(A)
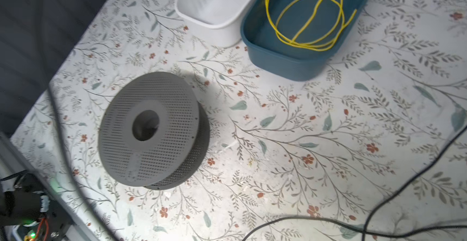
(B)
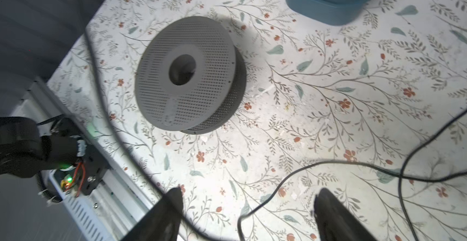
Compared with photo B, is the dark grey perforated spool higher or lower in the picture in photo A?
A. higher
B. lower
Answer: B.
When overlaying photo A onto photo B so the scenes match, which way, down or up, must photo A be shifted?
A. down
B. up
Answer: B.
